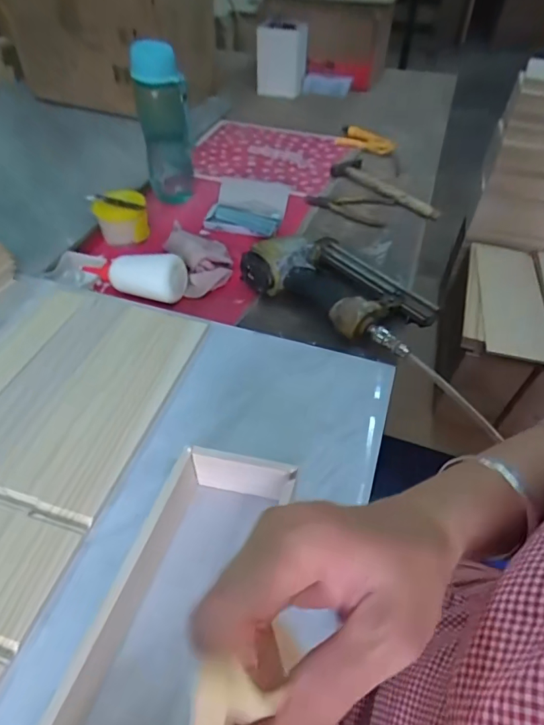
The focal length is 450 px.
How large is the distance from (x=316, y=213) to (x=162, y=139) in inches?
11.50

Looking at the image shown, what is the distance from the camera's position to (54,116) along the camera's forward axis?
104.9cm

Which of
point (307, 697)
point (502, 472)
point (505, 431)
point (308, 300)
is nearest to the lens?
point (307, 697)

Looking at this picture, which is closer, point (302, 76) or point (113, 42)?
point (113, 42)

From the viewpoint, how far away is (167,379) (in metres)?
0.54

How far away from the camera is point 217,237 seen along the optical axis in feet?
2.52

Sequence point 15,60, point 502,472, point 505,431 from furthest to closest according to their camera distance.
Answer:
point 15,60 → point 505,431 → point 502,472

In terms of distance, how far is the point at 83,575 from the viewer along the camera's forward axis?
0.37 m

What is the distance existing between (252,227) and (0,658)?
627 mm

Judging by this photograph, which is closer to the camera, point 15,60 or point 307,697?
point 307,697

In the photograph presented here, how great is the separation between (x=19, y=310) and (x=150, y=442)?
285mm

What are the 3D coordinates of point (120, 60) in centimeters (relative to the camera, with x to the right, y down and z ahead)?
(-32.1, -64.1, 96.0)

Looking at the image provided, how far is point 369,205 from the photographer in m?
0.82

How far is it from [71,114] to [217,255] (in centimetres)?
69.3

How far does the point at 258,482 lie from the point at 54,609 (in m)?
0.19

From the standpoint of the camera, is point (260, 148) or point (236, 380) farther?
point (260, 148)

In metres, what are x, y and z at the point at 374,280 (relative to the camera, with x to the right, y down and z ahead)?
(0.143, -0.115, 0.634)

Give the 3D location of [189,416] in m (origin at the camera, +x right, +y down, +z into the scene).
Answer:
(-0.088, 0.058, 0.483)

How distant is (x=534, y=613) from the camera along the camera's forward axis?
19.0cm

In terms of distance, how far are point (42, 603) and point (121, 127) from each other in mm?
935

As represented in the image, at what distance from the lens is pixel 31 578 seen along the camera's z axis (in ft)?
1.21

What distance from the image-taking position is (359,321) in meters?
0.55

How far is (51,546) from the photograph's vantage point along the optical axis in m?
0.39
